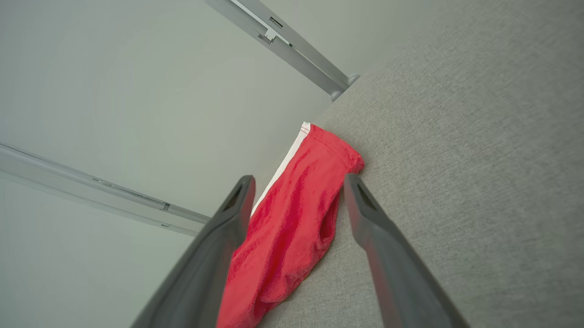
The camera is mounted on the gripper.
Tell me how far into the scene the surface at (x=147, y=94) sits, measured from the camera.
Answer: That's 72.3 centimetres.
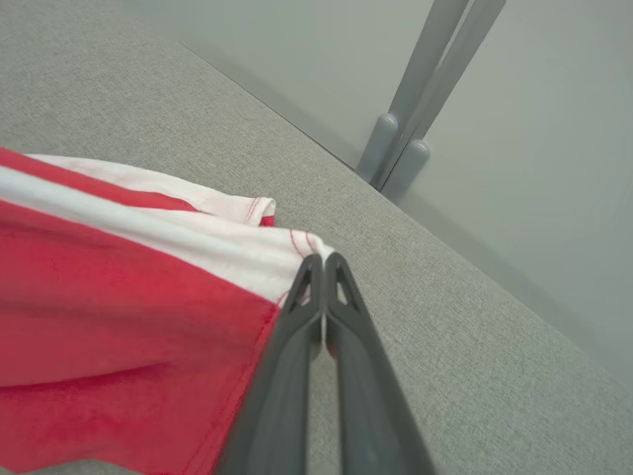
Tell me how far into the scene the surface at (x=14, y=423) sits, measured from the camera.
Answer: That's 16.5 centimetres.
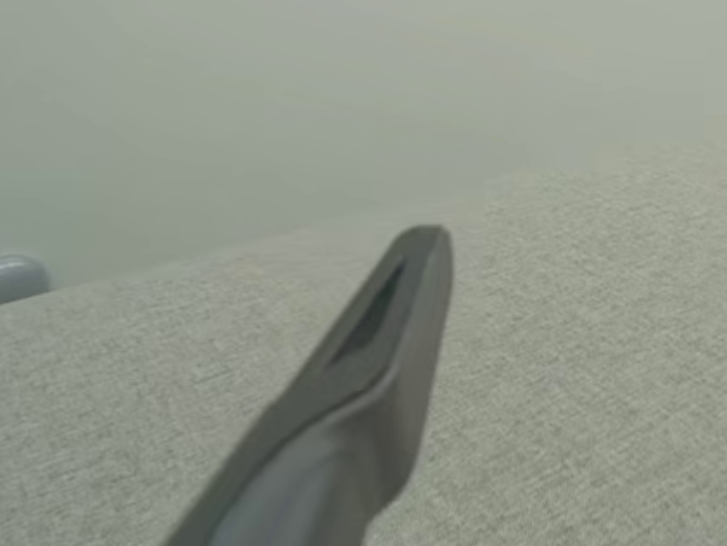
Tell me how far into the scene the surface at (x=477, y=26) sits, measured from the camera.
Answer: That's 67.5 centimetres.
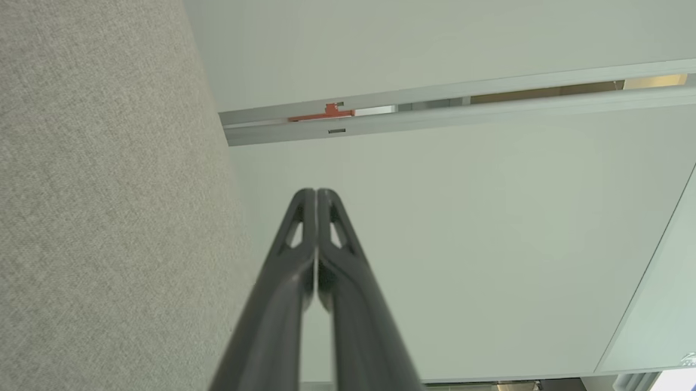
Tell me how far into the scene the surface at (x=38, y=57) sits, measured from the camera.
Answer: That's 15.7 centimetres.
